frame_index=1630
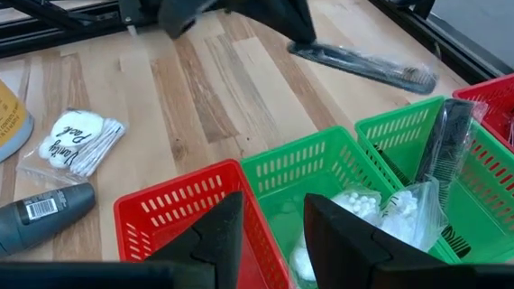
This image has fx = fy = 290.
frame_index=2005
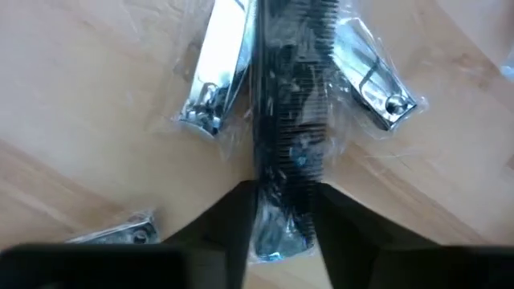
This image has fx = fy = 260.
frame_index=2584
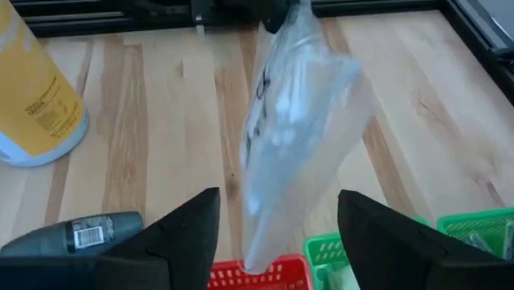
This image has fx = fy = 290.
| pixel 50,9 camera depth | 45.6 centimeters |
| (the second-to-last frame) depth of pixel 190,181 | 9.7 centimeters |
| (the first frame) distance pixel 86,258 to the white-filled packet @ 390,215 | 27.0 centimeters |
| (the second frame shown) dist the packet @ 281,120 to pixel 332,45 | 3.0 centimeters |
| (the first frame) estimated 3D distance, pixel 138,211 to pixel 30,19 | 45.6 centimeters |
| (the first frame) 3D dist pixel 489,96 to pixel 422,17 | 23.0 centimeters |
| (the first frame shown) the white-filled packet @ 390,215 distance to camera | 20.3 centimeters |
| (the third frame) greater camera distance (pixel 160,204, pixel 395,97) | pixel 395,97 |
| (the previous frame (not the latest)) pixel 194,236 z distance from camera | 6.1 centimeters |
